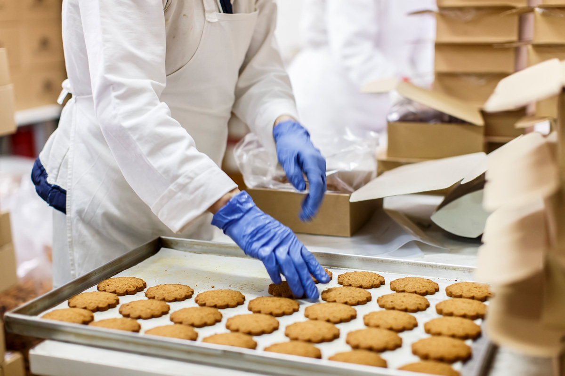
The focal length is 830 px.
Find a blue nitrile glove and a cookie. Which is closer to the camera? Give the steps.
Blue nitrile glove: pixel (270, 245), depth ≈ 134.4 cm
Cookie: pixel (441, 349), depth ≈ 114.3 cm
Depths: 114.3 < 134.4
Answer: cookie
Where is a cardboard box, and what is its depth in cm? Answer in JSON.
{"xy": [327, 214], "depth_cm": 168.6}
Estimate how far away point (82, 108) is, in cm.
154.6
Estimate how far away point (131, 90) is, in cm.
132.7
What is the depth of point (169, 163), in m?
1.333
